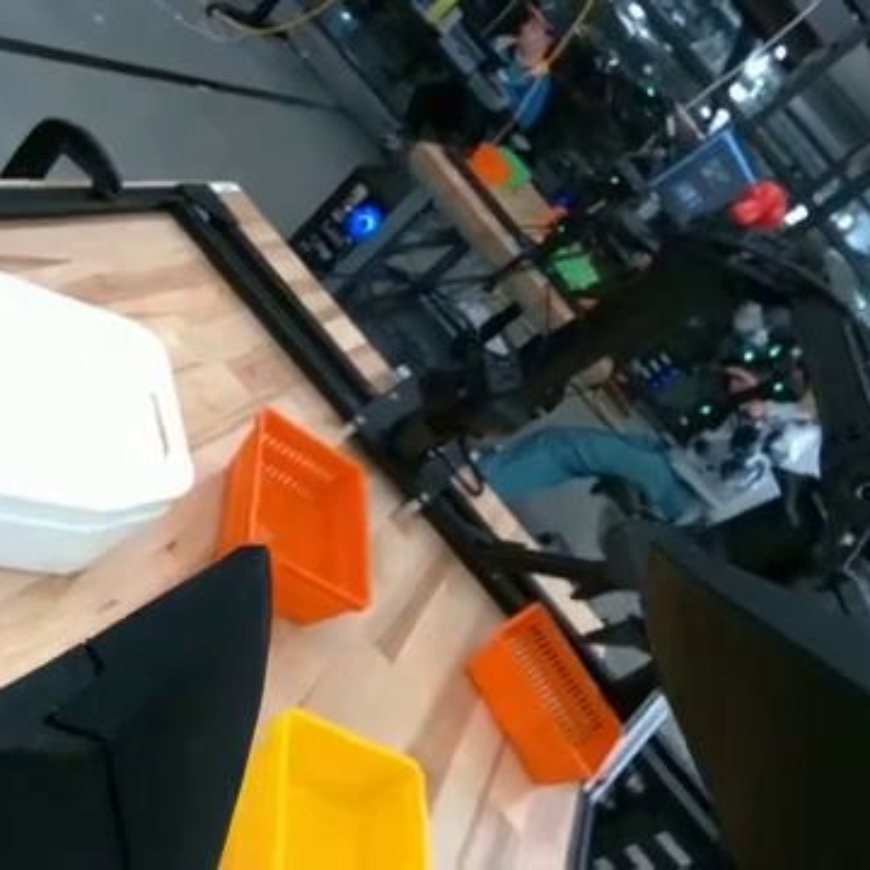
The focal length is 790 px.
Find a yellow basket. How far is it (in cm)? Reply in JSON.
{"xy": [332, 801], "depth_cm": 50.8}
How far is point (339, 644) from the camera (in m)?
0.635
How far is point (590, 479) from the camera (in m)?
2.978
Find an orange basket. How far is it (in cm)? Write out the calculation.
Pixel: (293, 511)
Edges: (293, 424), (293, 619)
Apparent span = 619 - 424 = 195 px
Actual span: about 15.5 cm
Distance = focal length * actual span / apparent span = 790 * 15.5 / 195 = 62.8 cm
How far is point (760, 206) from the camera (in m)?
2.136
